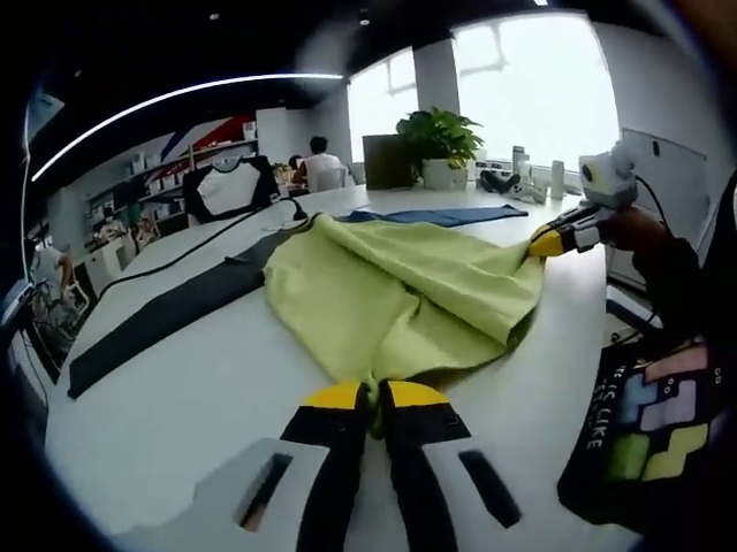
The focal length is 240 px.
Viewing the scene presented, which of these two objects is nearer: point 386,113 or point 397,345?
point 397,345

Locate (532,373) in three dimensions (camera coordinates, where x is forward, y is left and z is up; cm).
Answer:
(11.7, -9.5, -6.1)

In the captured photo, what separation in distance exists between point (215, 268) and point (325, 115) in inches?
206.41

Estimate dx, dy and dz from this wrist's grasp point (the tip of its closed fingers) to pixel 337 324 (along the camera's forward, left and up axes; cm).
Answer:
(4.3, 2.5, 1.4)

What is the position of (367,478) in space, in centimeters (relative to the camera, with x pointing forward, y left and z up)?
(7.6, 0.4, -8.8)

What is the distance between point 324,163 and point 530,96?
2422 millimetres

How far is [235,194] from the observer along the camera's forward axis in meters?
0.950

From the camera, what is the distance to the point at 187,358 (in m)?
0.143

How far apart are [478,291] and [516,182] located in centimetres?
81.9

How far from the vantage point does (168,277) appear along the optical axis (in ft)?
0.991

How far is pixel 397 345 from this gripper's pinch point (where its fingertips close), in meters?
0.018

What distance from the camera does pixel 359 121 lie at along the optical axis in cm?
360.2

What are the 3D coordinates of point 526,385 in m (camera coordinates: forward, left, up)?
(0.110, -0.087, -0.066)

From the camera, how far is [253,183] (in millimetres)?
1000

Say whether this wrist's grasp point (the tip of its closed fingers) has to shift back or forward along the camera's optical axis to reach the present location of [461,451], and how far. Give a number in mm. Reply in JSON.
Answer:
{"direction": "back", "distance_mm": 70}

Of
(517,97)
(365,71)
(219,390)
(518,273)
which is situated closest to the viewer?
(219,390)

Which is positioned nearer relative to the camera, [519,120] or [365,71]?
[519,120]

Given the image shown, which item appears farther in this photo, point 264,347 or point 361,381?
point 264,347

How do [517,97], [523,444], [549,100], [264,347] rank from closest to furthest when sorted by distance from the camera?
1. [523,444]
2. [264,347]
3. [549,100]
4. [517,97]

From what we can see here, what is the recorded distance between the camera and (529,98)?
4.993ft

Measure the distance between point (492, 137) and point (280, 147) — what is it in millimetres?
4187

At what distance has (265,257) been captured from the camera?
1.056ft

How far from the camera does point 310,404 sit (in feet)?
0.273

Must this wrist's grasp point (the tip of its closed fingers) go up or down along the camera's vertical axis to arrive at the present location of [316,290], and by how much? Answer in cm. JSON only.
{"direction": "up", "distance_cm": 3.4}

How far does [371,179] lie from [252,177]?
580mm

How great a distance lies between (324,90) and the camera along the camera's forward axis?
3942 millimetres

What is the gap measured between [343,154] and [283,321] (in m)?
4.674
